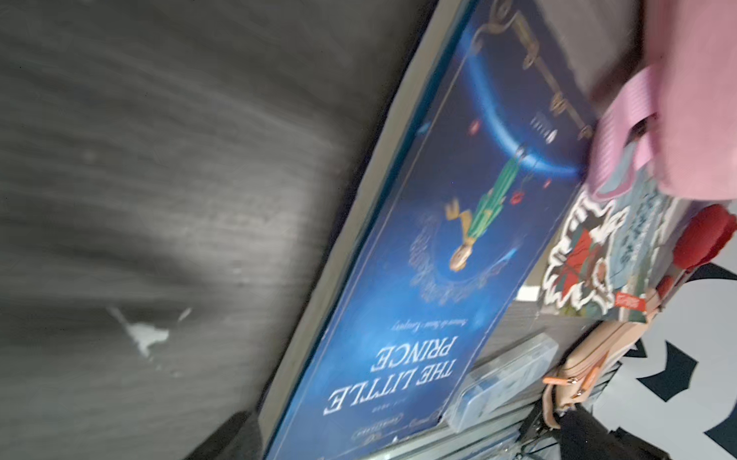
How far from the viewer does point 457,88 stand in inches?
3.92

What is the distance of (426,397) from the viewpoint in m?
0.20

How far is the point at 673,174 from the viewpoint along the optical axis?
18.6 cm

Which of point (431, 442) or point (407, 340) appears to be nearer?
point (407, 340)

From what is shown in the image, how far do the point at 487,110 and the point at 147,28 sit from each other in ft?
0.31

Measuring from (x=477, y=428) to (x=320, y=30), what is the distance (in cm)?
34.5

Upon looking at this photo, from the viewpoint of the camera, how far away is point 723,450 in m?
0.52

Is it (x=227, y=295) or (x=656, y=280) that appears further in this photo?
(x=656, y=280)

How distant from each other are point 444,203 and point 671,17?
13.5 centimetres

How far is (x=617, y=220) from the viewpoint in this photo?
0.24 metres

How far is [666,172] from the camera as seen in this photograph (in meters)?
0.19

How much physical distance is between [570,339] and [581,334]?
3.1 cm

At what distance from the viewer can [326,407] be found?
14.3 centimetres

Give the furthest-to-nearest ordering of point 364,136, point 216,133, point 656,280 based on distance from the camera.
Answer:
point 656,280 → point 364,136 → point 216,133

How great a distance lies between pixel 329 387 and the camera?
137 mm

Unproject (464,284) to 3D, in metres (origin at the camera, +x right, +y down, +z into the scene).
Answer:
(0.049, 0.026, 0.162)

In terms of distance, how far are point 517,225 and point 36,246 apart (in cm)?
17.1

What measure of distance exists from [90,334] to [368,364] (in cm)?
9.4

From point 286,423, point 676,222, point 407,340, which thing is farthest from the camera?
point 676,222

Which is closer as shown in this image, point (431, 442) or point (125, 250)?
point (125, 250)

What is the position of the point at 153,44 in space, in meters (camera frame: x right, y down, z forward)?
(-0.045, -0.037, 0.077)

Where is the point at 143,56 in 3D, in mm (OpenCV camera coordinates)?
(-47, -34, 77)

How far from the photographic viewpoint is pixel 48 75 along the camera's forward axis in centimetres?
7.2
